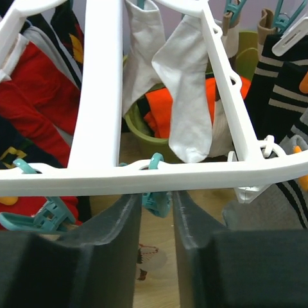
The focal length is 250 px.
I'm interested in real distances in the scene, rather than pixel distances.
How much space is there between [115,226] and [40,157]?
1.060 ft

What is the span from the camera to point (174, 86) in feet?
1.281

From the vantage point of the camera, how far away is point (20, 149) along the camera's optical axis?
0.346 m

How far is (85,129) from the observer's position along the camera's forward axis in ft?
0.601

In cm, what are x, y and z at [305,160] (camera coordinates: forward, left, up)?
(13.1, -8.2, -0.3)

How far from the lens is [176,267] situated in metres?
0.496

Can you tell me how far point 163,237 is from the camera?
0.529 meters

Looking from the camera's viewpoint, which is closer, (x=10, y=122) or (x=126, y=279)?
(x=126, y=279)

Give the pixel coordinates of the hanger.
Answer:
(101,96)

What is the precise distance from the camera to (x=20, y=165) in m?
0.128

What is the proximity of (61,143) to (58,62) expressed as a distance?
134 mm

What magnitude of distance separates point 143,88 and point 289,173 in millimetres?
347

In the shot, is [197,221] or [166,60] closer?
[197,221]

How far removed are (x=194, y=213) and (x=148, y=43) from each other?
1.122 feet

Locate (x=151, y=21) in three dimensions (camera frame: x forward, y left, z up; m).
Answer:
(0.351, 0.003, 0.185)

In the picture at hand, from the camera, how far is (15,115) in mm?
337

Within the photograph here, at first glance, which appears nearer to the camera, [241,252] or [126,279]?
[241,252]

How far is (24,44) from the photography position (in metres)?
0.356
